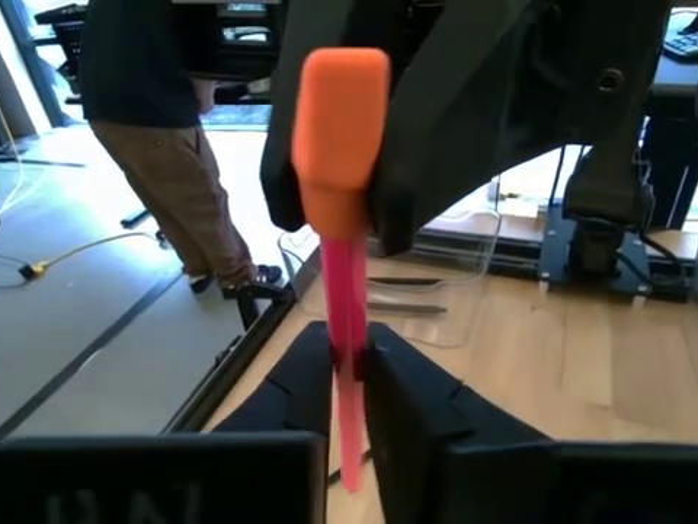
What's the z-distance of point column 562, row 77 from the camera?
10.8 centimeters
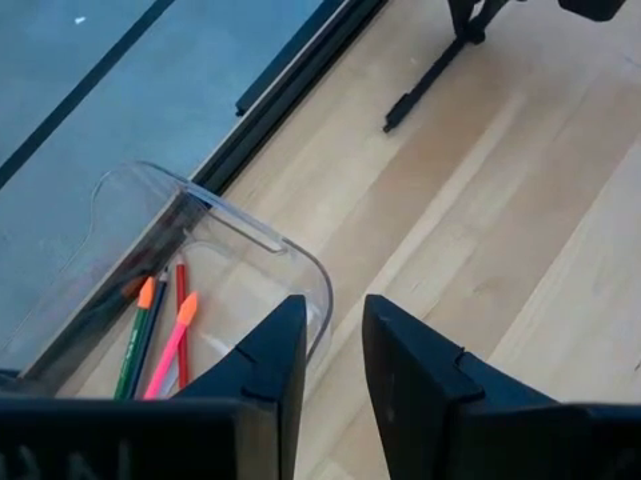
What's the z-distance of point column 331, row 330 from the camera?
31.9 centimeters
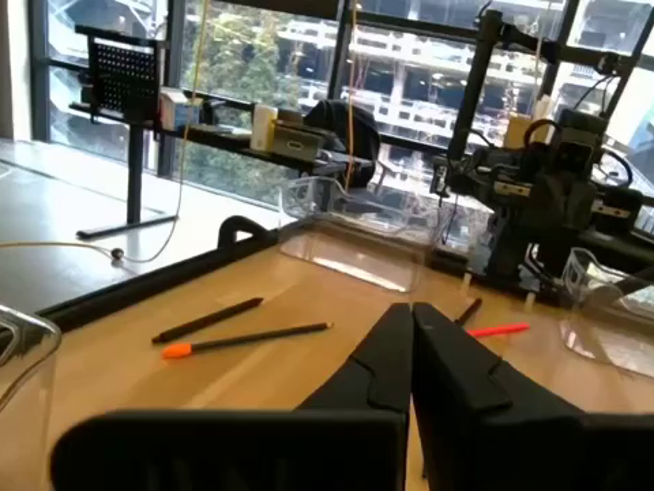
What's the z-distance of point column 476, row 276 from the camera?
73.2 centimeters
